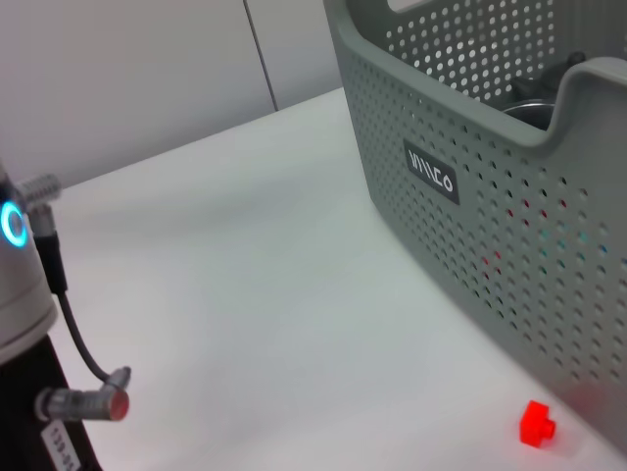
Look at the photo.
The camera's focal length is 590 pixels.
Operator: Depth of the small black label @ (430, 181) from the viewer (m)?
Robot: 0.321 metres.
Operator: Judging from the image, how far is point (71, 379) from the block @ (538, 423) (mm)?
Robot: 301 millimetres.
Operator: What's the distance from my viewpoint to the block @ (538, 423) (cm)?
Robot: 28.7 centimetres.
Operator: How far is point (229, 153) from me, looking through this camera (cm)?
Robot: 62.2 centimetres.
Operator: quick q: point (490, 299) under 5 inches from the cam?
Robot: No.
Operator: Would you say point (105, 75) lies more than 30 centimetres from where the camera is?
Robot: Yes.
